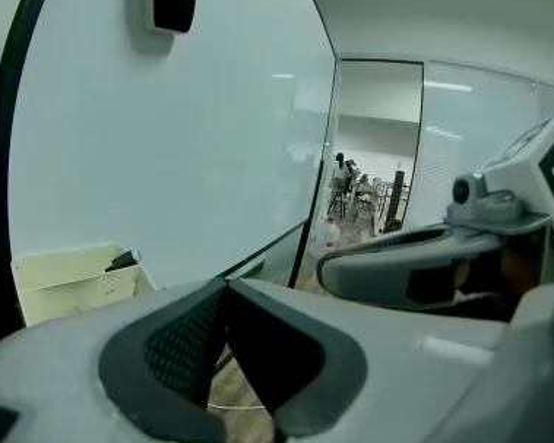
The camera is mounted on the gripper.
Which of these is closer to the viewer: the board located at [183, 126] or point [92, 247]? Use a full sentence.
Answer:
Comparing the board located at [183, 126] and point [92, 247], the smaller distance from the camera belongs to point [92, 247].
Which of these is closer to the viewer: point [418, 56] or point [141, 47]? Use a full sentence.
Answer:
Comparing point [418, 56] and point [141, 47], the smaller distance from the camera belongs to point [141, 47].
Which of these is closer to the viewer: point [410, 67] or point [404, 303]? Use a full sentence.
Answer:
Comparing point [410, 67] and point [404, 303], the smaller distance from the camera belongs to point [404, 303].
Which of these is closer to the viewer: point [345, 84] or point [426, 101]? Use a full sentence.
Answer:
Comparing point [345, 84] and point [426, 101], the smaller distance from the camera belongs to point [426, 101].
